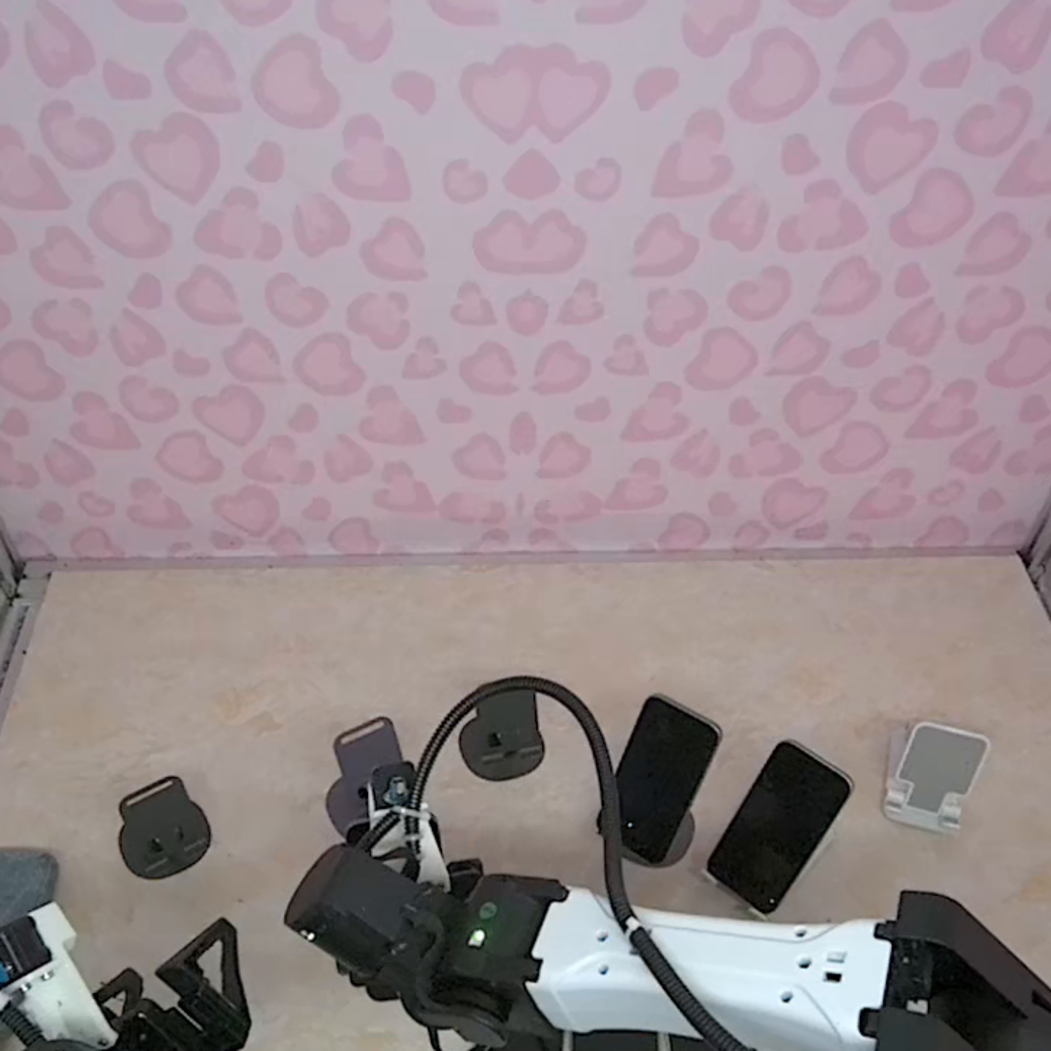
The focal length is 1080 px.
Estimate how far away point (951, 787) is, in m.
0.99
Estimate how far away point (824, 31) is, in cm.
85.6
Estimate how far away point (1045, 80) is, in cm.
87.8
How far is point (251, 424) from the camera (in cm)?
112.0
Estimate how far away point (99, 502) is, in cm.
119.3
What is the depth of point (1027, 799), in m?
1.03
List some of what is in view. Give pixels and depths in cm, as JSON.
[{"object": "front left round stand", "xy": [161, 834], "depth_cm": 96.1}]
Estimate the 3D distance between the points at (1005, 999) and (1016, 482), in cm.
86.5
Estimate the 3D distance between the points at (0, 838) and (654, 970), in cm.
70.8
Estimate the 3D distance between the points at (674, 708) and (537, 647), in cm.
27.8
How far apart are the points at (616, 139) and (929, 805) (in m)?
0.65
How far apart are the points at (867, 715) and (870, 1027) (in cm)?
67.4
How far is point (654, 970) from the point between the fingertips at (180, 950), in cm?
34.9
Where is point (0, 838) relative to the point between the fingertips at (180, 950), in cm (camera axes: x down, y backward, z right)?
-2.8, -27.7, -24.0
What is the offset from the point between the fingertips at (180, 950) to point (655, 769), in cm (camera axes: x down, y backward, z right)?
-10.1, -19.6, 35.4
